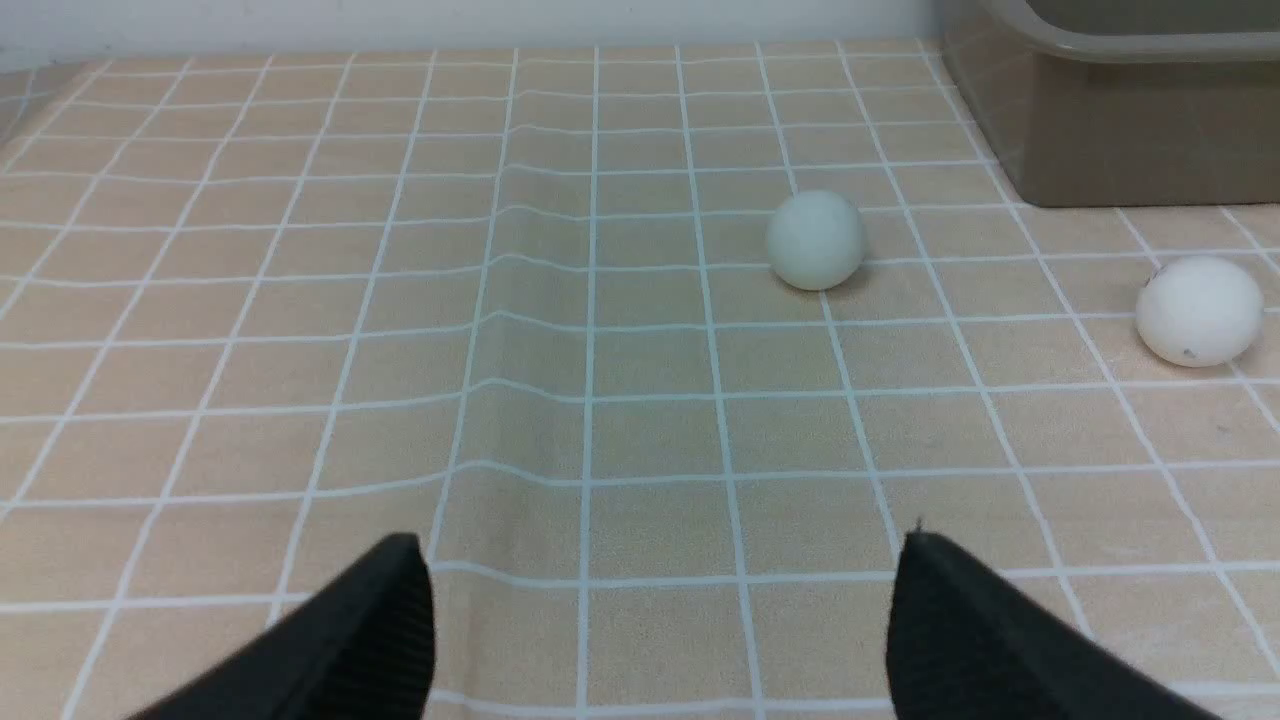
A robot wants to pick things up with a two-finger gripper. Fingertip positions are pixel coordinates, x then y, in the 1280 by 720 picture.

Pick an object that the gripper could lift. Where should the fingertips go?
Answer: [[726, 264], [899, 271]]

